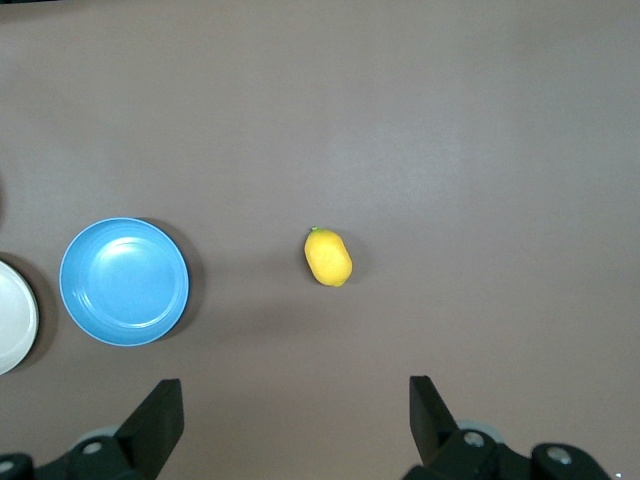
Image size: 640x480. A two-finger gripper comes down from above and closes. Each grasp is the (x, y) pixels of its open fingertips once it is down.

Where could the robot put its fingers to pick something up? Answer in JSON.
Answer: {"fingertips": [[303, 264], [352, 245]]}

